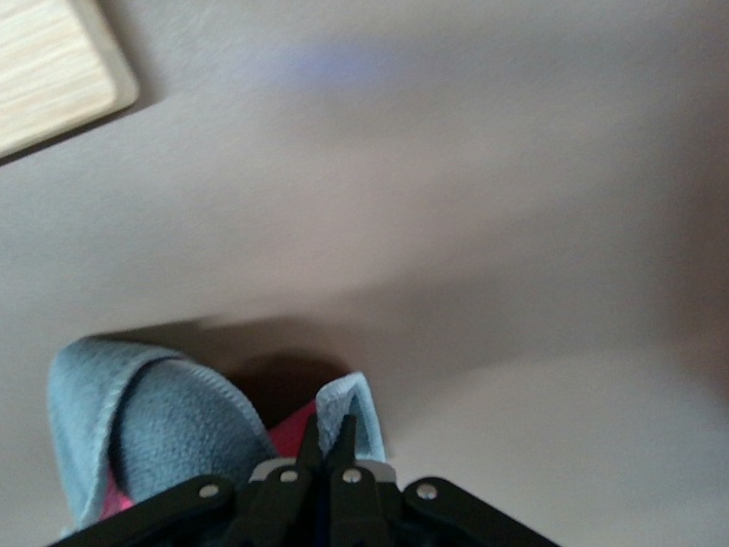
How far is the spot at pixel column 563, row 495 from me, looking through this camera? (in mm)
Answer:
233
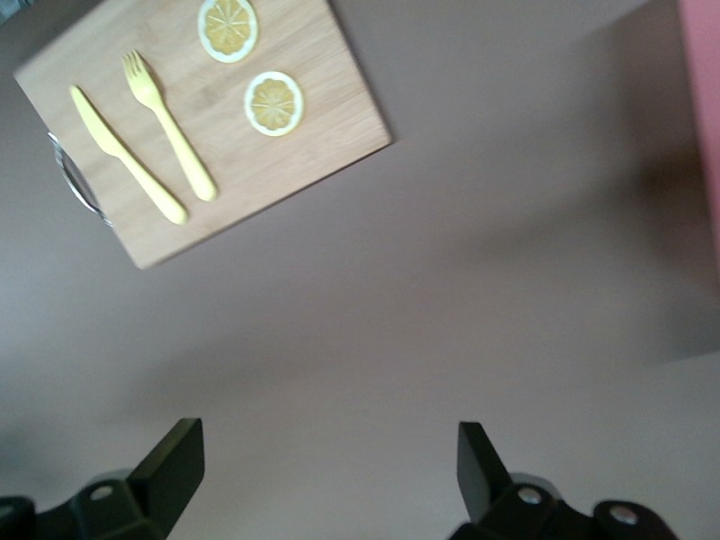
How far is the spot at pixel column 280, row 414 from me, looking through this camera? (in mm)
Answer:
567
